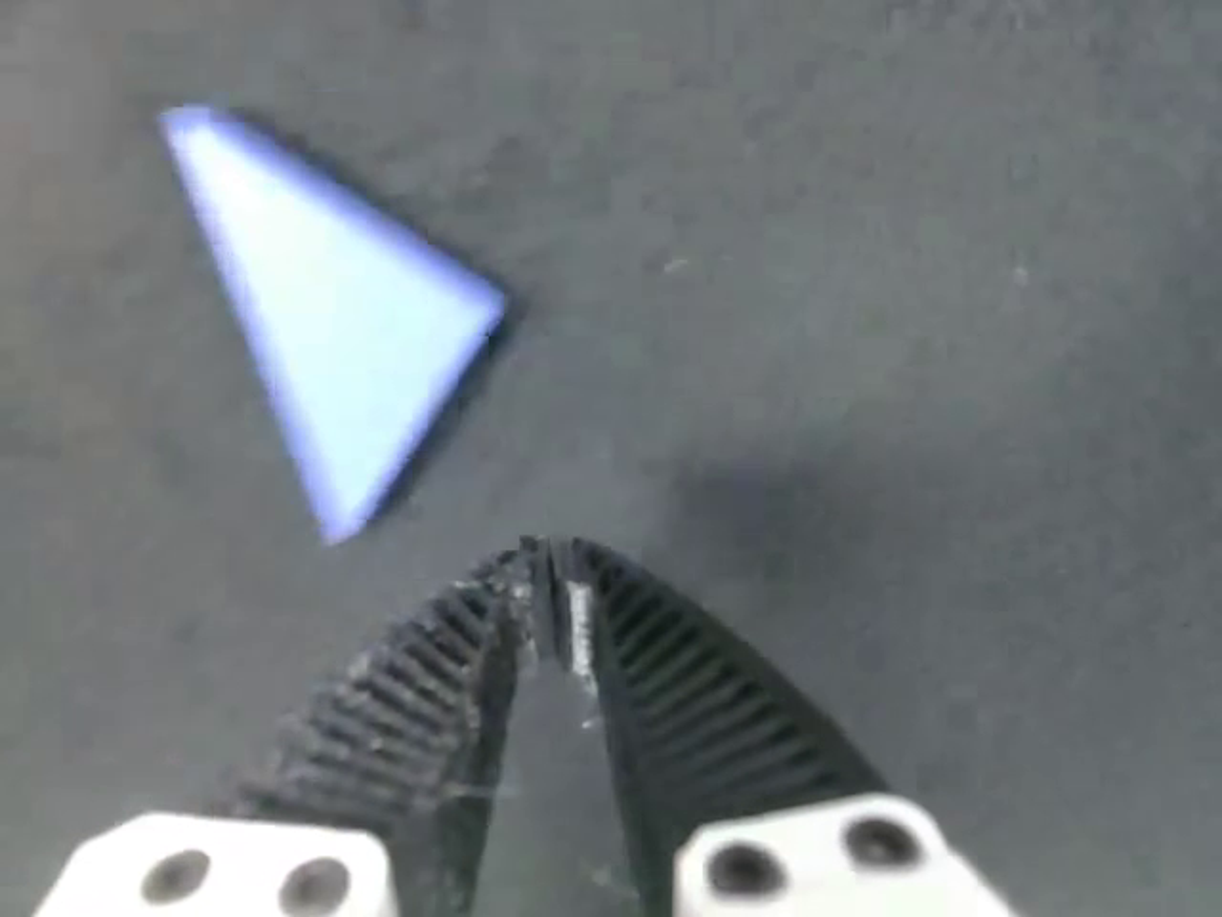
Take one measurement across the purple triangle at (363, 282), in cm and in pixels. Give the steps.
Actual span ≈ 3.5 cm
Opposite edges: (243, 330), (446, 250)
Span in the image = √((446 − 243)² + (330 − 250)²) = 218 px
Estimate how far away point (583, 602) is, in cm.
11.5
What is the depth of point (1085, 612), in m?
0.156
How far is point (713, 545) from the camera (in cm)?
15.1
